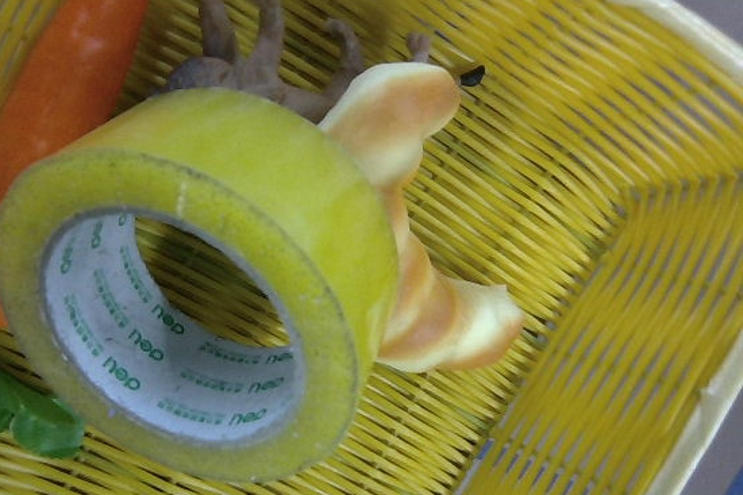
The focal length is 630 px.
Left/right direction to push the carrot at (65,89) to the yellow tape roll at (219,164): right.
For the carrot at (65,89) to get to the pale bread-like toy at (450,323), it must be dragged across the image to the right.
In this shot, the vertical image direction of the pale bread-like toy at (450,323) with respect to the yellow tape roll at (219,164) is down.
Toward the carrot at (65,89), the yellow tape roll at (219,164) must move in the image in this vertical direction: up.
